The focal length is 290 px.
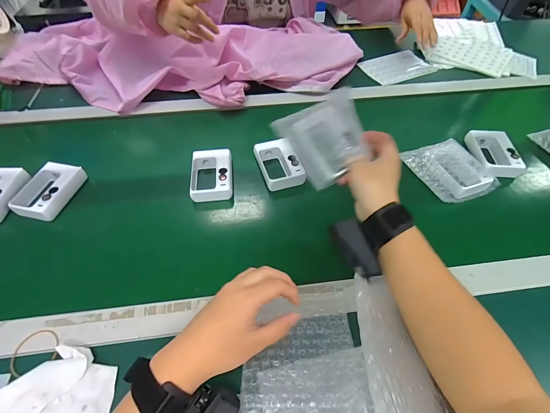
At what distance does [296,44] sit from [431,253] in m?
0.593

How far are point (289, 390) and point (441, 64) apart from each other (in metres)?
0.769

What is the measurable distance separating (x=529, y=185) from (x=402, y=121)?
108.9 cm

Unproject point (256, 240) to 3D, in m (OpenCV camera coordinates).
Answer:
(-0.045, 0.084, 0.710)

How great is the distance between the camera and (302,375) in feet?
0.971

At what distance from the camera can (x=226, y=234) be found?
2.268 ft

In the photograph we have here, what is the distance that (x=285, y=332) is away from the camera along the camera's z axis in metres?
0.281

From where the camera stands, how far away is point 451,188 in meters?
0.457

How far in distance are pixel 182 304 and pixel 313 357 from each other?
17.0cm

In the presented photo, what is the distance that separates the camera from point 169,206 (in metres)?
0.631

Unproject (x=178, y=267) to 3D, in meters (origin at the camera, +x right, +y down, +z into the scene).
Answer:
(-0.212, 0.132, 0.632)

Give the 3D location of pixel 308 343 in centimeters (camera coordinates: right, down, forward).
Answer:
(3.7, 15.2, 32.1)

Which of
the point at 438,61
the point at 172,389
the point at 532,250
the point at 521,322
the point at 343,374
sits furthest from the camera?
the point at 438,61

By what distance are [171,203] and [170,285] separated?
6.95 inches

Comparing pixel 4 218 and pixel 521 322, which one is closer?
pixel 521 322

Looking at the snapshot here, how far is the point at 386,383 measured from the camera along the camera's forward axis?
240mm

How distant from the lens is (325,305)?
0.355 m

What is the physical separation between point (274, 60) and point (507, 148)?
0.495 meters

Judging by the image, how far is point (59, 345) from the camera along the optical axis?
329mm

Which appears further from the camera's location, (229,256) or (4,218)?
(229,256)

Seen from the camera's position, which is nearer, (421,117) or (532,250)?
(532,250)

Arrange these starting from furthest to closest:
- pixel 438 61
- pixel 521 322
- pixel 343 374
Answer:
pixel 438 61 > pixel 521 322 > pixel 343 374

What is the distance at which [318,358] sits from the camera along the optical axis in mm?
309
